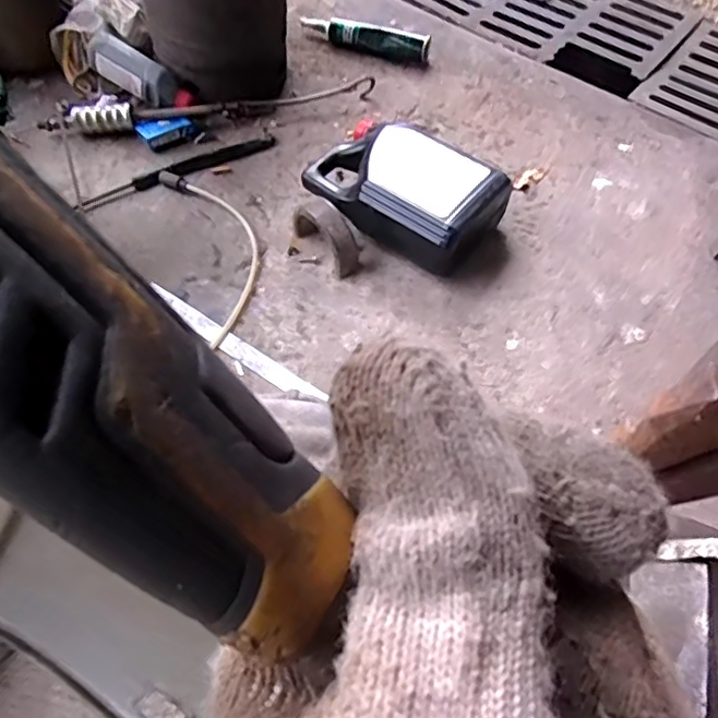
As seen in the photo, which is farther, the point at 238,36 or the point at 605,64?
the point at 605,64

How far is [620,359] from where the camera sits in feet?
2.980

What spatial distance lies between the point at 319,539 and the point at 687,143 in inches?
54.04

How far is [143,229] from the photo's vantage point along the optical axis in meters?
1.027

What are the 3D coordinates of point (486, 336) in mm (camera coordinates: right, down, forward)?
(191, -34, 921)

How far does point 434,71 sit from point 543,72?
0.232 metres

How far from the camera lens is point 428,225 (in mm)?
904

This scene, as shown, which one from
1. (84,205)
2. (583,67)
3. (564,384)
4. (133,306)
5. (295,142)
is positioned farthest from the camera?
(583,67)

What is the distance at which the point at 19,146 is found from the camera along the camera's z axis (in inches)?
43.87

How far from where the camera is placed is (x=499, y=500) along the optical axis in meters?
0.081

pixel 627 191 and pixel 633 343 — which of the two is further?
pixel 627 191

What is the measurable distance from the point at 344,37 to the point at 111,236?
686 millimetres

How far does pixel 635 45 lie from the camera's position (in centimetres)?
137.7

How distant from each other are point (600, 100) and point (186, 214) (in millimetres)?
873

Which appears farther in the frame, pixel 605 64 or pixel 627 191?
pixel 605 64

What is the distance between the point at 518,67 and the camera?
1.308m

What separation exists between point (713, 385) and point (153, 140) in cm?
116.3

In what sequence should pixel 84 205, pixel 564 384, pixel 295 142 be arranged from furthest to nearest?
pixel 295 142, pixel 84 205, pixel 564 384

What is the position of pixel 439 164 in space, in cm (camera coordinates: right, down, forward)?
(13.3, -32.2, 101.3)

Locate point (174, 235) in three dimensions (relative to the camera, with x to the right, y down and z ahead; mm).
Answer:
(-309, -207, 1022)

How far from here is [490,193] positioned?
93.2 cm

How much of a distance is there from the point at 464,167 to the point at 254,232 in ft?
1.178

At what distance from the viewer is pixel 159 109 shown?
1.134m
